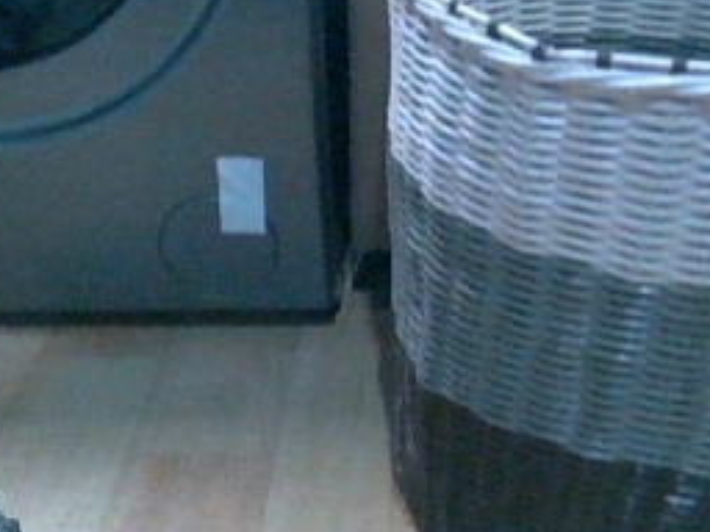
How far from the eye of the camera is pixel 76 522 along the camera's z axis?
0.89 m

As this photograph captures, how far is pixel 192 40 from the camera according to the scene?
883 mm

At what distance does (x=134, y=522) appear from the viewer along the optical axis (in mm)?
898

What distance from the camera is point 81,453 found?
96.0cm

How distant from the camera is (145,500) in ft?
3.02

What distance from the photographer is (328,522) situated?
0.88m
